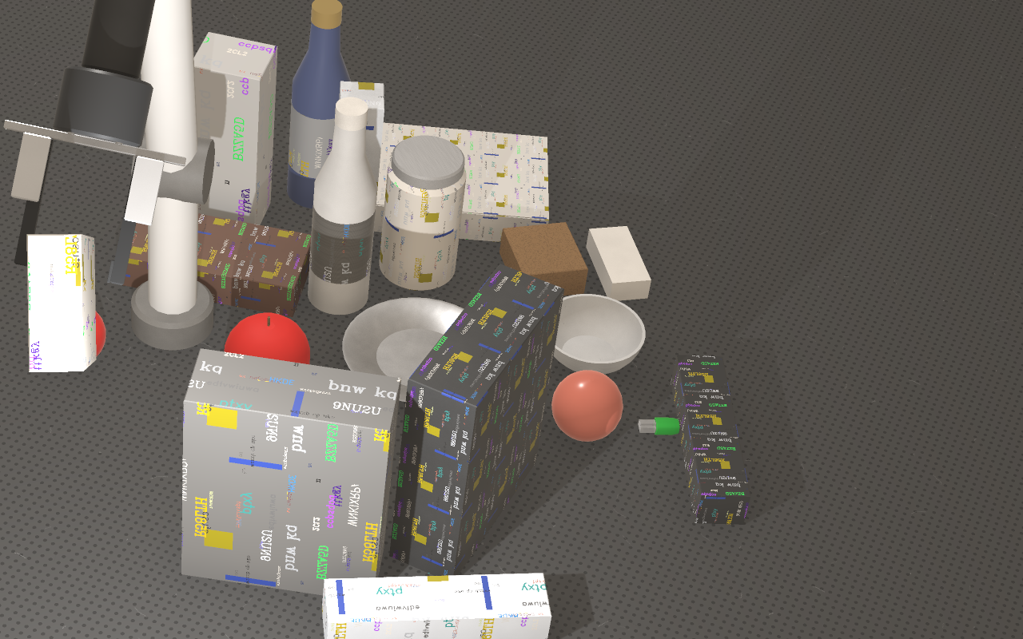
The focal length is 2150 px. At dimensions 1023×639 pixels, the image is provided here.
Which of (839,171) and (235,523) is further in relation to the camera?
(839,171)

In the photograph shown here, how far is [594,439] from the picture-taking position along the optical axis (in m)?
2.001

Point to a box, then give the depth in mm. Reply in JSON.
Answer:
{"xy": [285, 471], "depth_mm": 1751}

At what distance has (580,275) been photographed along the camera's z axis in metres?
2.165

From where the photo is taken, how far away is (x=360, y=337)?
2080 millimetres

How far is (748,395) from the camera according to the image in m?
2.096

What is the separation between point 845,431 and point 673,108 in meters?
0.529

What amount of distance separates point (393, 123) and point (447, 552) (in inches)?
26.28

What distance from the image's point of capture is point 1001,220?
2354 millimetres

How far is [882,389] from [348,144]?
0.580 meters

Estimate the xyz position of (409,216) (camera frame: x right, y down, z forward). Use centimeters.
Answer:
(-9.9, -10.0, 209.2)

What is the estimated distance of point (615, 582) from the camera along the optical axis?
1.894 m

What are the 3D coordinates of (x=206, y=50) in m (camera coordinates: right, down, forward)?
(-0.296, -0.261, 2.089)

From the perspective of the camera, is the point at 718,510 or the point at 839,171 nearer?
the point at 718,510

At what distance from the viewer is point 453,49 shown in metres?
2.487

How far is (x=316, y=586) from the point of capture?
1838 mm

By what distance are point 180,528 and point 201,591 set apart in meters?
0.075

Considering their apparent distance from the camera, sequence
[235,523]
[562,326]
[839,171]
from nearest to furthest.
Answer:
[235,523]
[562,326]
[839,171]
